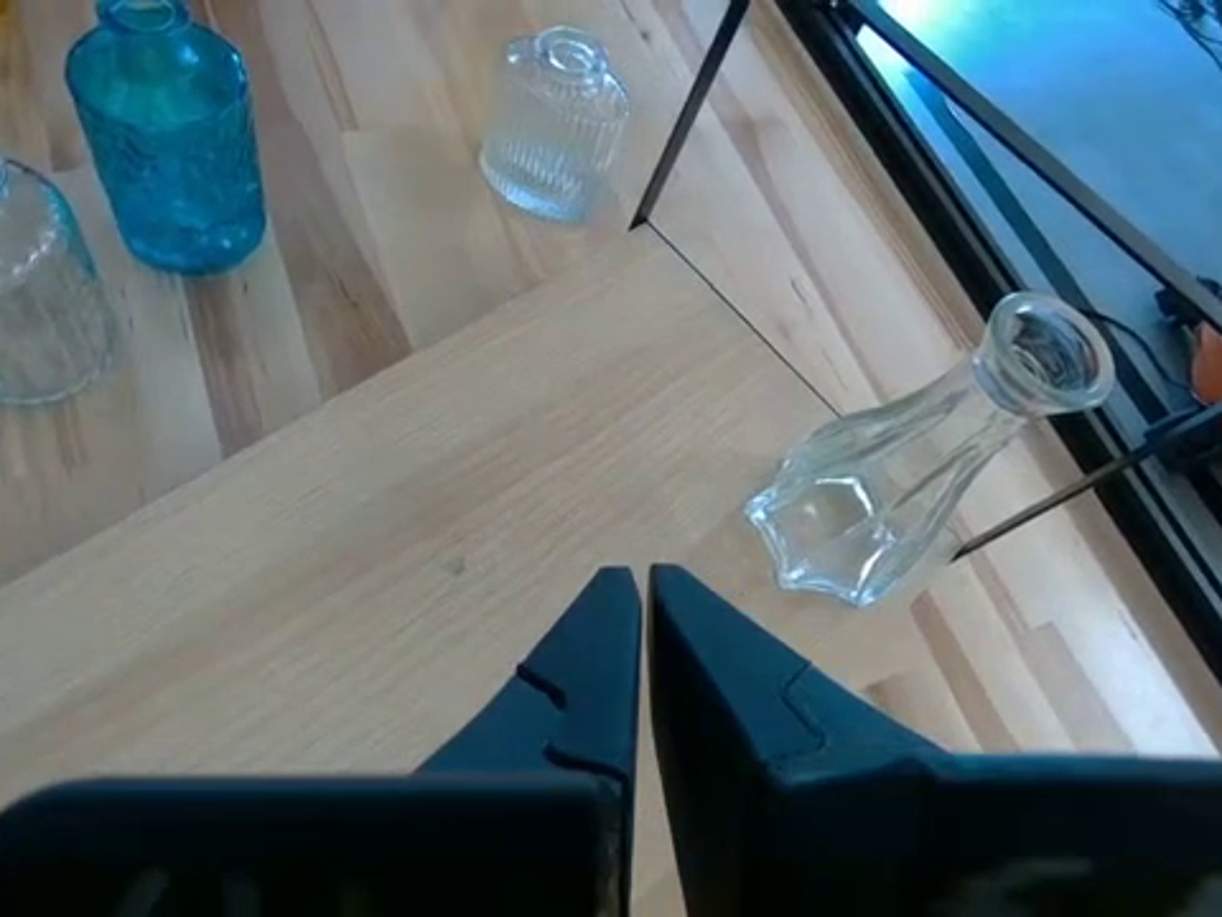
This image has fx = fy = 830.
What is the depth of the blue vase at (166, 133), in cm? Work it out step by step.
Real size ≈ 6.1 cm
Edge pixels: (95, 157), (247, 106)
Size in pixels = √((247 - 95)² + (157 - 106)²) = 160 px
Depth = focal length × real size / size in pixels = 830 × 6.1 / 160 = 31.6 cm
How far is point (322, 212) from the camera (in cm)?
39.8
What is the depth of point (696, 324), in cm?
35.9
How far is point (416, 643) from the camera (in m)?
0.272
